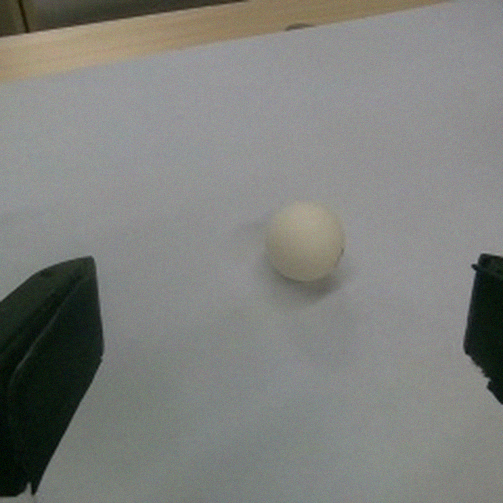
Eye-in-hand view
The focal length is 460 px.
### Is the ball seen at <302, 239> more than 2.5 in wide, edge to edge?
no

